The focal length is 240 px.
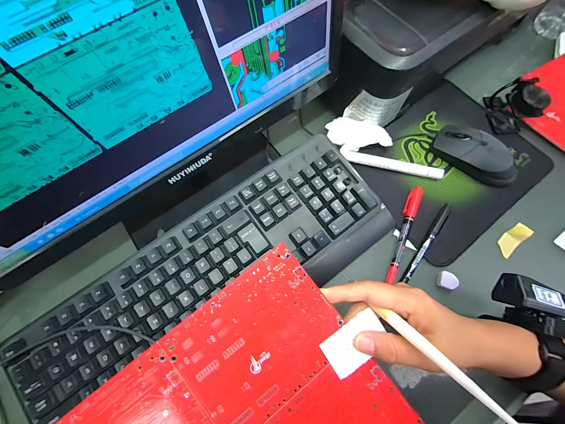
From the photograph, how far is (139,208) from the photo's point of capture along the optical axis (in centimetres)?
31.3

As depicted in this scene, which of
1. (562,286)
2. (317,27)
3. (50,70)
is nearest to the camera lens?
(50,70)

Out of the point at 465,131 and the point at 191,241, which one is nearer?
the point at 191,241

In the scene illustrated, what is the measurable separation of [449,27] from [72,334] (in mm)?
520

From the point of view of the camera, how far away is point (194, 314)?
205mm

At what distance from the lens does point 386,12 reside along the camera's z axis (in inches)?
10.77

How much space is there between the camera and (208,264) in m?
0.275

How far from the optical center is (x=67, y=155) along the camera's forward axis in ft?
0.637

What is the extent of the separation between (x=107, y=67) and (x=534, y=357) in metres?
0.410

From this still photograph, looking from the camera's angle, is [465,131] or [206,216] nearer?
[206,216]

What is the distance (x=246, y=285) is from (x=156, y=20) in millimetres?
208

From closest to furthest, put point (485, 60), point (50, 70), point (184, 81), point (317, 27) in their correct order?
1. point (50, 70)
2. point (184, 81)
3. point (317, 27)
4. point (485, 60)

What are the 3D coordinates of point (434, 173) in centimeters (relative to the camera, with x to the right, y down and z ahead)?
(20.7, -5.3, 33.1)

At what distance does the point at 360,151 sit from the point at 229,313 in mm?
280

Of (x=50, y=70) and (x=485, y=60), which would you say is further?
(x=485, y=60)

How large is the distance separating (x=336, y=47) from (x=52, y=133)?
281 mm

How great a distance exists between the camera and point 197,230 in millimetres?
282

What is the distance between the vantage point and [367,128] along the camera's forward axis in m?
0.344

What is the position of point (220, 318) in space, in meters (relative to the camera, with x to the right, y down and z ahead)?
(-0.052, 0.090, 0.206)

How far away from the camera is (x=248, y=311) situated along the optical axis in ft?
0.682

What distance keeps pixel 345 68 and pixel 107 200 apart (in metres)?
0.311

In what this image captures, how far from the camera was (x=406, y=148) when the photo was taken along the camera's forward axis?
0.360 metres

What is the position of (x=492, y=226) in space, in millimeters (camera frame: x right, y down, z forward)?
(276, 19, 319)
